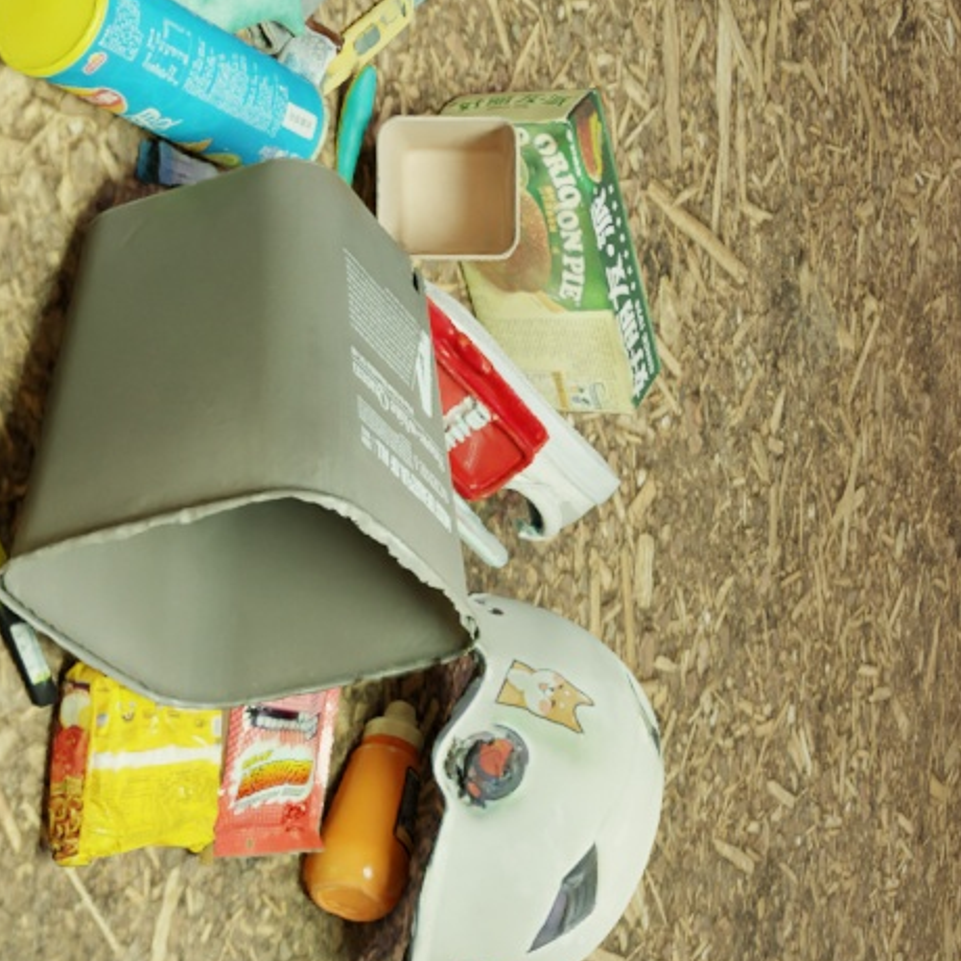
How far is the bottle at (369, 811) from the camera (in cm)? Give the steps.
Edge pixels: (410, 703), (322, 910)
Real size ≈ 14.7 cm
Size in the image = sqrt((410 - 322)^2 + (910 - 703)^2) = 225 px
Focal length ≈ 1920 px
Depth = focal length * real size / size in the image = 1920 * 14.7 / 225 = 125.4 cm
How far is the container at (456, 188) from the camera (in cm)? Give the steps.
Edge pixels: (447, 115), (447, 260)
Real size ≈ 9.5 cm
Size in the image = 260 - 115 = 145 px
Depth = focal length * real size / size in the image = 1920 * 9.5 / 145 = 125.8 cm
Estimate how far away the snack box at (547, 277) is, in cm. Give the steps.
Edge pixels: (516, 91), (588, 413)
Real size ≈ 23.8 cm
Size in the image = sqrt((588 - 516)^2 + (413 - 91)^2) = 330 px
Depth = focal length * real size / size in the image = 1920 * 23.8 / 330 = 138.5 cm
